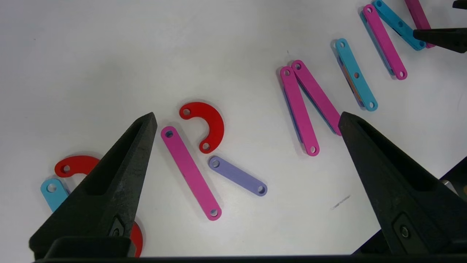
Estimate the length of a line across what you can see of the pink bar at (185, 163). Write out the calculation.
Actual size: about 13.1 cm
Edges: (165, 127), (217, 219)
Size in pixels = sqrt((217 - 165)^2 + (219 - 127)^2) = 106 px
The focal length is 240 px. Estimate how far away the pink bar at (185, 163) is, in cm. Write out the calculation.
Depth = focal length * actual size / size in pixels = 240 * 13.1 / 106 = 29.7 cm
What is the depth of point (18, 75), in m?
0.265
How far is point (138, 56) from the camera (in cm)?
29.5
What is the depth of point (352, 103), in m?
0.357
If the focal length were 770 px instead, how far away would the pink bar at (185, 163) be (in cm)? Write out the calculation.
Depth = focal length * actual size / size in pixels = 770 * 13.1 / 106 = 95.2 cm
